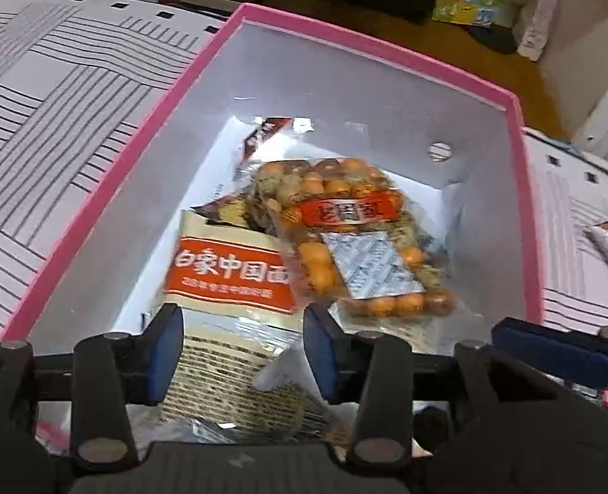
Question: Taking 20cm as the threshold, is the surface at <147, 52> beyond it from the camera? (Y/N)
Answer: Y

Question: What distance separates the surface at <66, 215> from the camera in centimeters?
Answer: 27.6cm

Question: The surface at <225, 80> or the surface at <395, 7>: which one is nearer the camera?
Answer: the surface at <225, 80>

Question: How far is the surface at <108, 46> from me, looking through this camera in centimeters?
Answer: 38.3cm

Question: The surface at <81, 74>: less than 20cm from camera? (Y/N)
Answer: N

